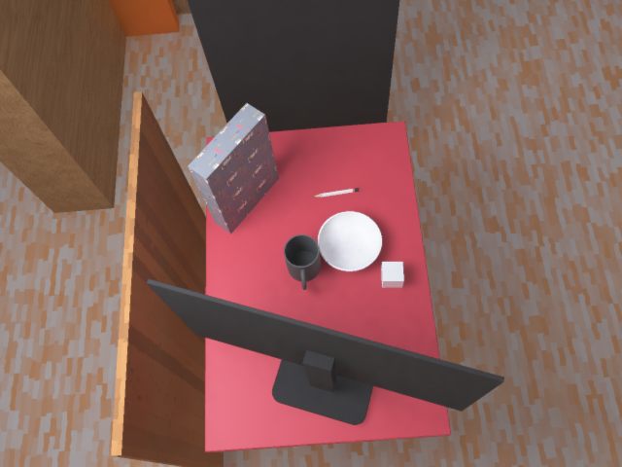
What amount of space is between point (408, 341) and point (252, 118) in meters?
0.625

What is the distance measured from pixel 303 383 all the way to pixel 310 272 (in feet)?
0.840

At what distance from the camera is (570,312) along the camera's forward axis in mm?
2266

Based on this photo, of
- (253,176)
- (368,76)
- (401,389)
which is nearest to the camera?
(401,389)

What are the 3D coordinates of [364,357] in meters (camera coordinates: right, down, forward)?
(0.094, 0.216, 1.057)

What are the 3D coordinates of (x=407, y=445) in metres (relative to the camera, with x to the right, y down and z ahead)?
(0.337, 0.737, 2.115)

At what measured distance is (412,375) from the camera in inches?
42.30

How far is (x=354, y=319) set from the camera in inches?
56.86

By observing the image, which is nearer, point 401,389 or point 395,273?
point 401,389

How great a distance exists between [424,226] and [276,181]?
1004 mm

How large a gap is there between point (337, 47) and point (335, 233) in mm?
619

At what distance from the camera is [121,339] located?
4.074 ft

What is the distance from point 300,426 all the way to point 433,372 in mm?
465

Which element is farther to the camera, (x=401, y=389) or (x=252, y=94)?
(x=252, y=94)

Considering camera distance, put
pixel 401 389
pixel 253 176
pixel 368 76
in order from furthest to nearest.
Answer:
pixel 368 76, pixel 253 176, pixel 401 389

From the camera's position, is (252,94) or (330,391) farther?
(252,94)

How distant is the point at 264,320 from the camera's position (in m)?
1.020

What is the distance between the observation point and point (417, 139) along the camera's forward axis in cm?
259.2

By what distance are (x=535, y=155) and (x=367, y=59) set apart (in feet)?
3.388

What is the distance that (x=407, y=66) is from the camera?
2744 millimetres

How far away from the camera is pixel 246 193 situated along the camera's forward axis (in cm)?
148.2

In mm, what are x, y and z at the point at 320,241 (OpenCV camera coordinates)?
(23, 20, 1494)

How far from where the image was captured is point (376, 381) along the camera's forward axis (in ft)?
4.064
